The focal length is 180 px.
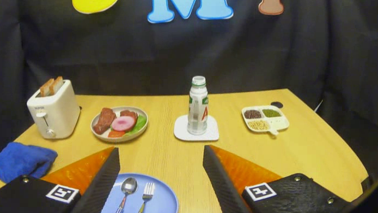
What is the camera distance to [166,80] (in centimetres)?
78.9

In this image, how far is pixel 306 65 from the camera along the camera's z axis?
764 mm

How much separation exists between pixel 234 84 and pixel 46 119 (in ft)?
2.549

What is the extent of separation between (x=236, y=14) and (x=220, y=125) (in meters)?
0.511

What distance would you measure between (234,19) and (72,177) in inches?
30.21

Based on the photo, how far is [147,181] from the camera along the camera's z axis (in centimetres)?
36.4

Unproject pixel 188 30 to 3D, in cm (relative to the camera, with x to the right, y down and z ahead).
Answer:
(0.6, -35.1, 66.5)

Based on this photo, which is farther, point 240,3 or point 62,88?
point 240,3

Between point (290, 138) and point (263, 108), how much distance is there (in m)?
0.198

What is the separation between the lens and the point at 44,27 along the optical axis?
0.599 meters

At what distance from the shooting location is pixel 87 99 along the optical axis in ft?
2.619

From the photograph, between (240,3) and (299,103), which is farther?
(299,103)

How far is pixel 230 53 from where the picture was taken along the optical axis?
0.727m

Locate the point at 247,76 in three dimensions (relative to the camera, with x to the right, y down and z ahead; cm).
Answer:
(27.5, -15.1, 79.1)

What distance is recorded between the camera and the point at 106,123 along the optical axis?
56.0 centimetres

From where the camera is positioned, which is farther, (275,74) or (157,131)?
(275,74)

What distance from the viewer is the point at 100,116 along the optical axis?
594 millimetres
